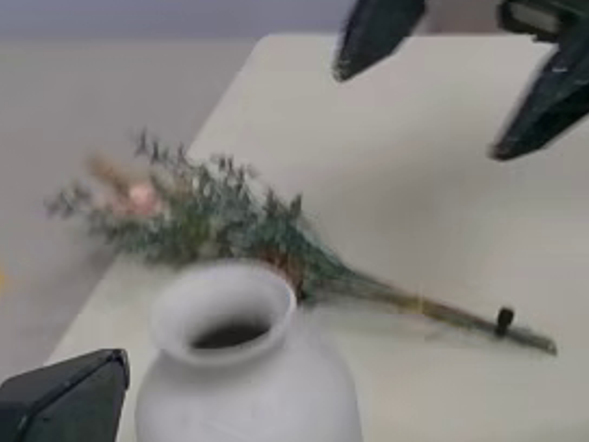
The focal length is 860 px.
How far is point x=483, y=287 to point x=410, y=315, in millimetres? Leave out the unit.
45
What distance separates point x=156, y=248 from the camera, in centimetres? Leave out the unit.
51.6
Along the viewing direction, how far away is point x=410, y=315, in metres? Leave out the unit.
0.449
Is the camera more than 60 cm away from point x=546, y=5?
Nope.
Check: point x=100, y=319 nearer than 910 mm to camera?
Yep.
